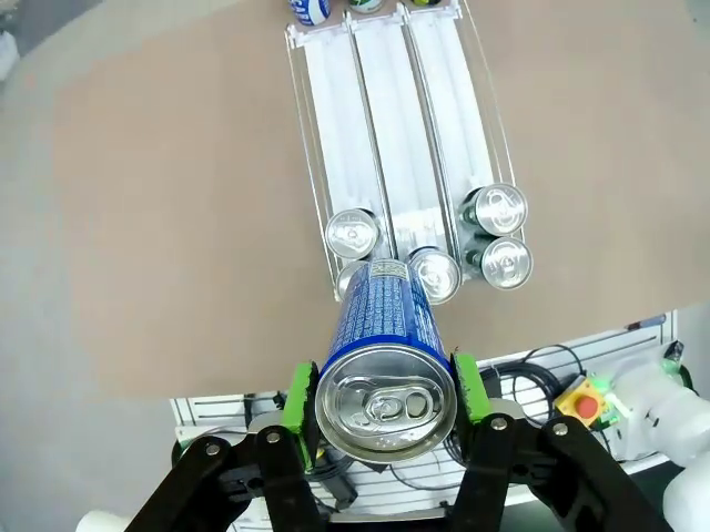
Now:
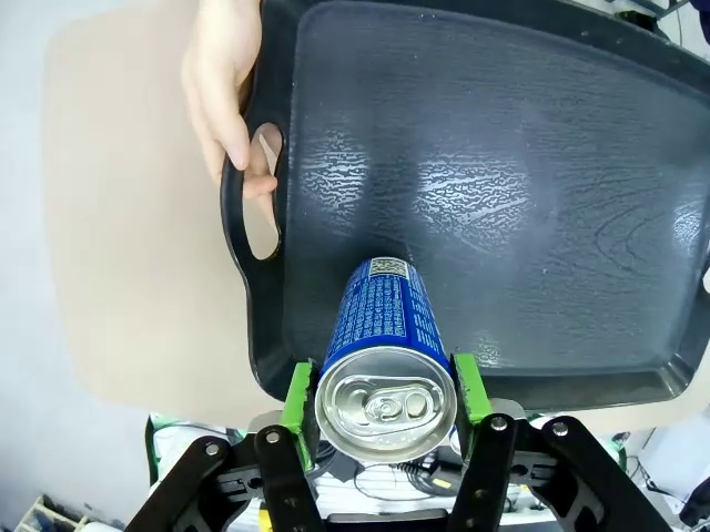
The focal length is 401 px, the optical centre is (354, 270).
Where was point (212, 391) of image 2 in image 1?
[209, 355]
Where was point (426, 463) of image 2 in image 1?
hidden
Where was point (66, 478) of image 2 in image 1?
out of view
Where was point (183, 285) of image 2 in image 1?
[171, 251]
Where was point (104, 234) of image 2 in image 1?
[107, 228]
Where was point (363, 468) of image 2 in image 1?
hidden
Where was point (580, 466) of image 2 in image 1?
on the gripper
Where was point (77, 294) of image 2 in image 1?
[89, 292]
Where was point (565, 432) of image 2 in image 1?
on the gripper
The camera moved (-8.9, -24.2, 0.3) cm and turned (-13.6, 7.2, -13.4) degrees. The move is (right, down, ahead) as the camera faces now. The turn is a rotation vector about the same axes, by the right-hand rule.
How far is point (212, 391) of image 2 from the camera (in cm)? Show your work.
Match in image 1: (209, 355)
Lens distortion: too large to triangulate
Depth by eye: about 54.0 cm
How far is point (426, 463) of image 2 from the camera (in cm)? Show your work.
Match in image 1: hidden, so can't triangulate
Depth by eye: about 72.5 cm
